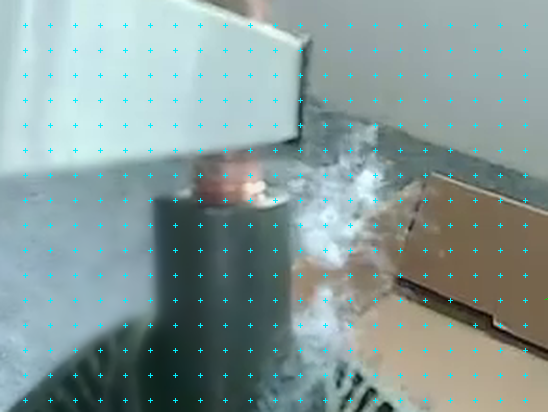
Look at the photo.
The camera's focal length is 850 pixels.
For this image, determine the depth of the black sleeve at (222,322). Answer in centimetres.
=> Approx. 10.9 cm
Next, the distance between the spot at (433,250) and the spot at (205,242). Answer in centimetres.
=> Approx. 28.2 cm
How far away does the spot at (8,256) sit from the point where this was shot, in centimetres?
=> Approx. 40.9 cm
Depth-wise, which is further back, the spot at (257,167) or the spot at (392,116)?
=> The spot at (392,116)
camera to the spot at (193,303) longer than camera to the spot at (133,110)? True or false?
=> True
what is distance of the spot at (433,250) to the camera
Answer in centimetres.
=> Approx. 37.7 cm
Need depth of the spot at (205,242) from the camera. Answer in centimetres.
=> Approx. 10.7 cm
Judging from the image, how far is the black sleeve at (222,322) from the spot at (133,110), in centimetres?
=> Approx. 3.8 cm
